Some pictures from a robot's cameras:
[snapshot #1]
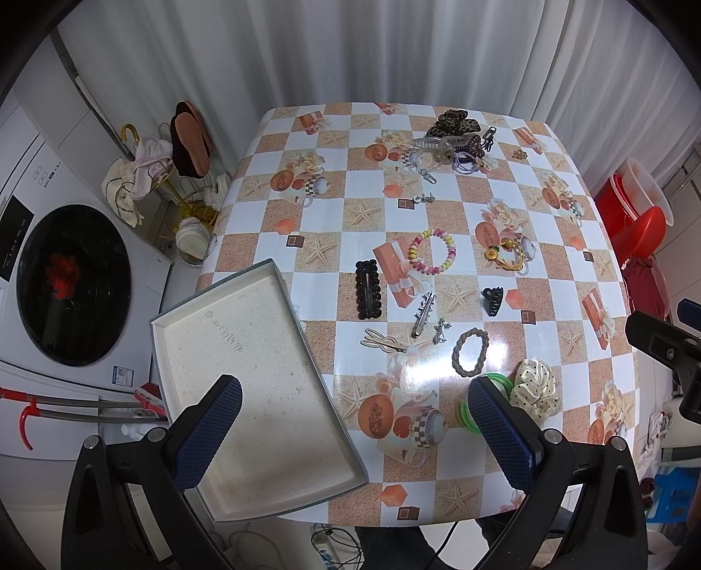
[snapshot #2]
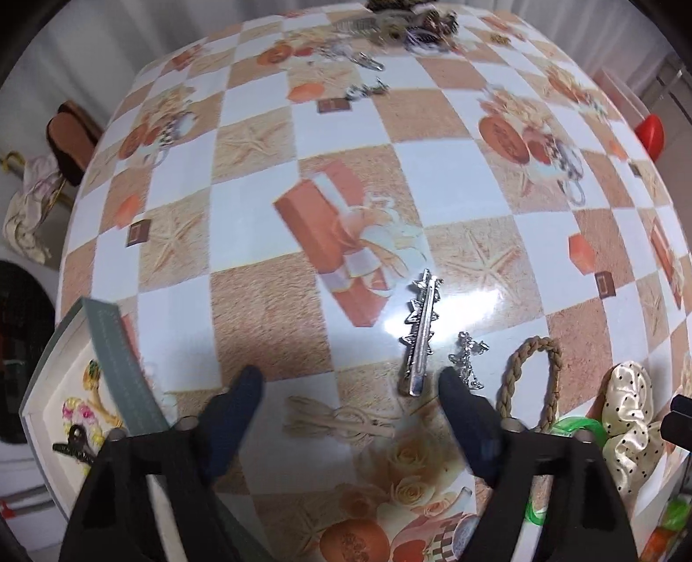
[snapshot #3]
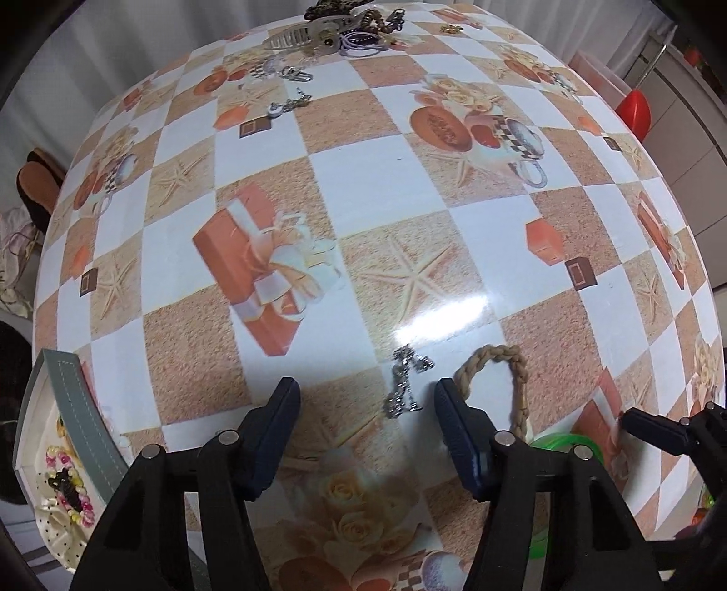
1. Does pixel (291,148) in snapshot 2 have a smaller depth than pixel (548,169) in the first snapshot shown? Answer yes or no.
Yes.
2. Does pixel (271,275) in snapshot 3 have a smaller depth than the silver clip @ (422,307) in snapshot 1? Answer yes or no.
Yes.
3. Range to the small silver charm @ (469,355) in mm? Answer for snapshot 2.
127
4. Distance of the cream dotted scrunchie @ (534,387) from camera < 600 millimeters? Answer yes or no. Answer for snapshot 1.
Yes.
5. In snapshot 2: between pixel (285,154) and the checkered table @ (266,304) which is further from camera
pixel (285,154)
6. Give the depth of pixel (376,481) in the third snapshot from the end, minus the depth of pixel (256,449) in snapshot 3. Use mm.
194
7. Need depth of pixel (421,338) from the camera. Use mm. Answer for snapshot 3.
128
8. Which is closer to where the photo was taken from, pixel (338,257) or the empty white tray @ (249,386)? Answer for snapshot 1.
empty white tray @ (249,386)
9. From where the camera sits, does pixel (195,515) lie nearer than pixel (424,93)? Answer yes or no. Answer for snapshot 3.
Yes.
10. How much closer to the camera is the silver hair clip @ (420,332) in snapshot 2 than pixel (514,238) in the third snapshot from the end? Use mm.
230
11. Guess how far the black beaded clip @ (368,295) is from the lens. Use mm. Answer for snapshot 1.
340
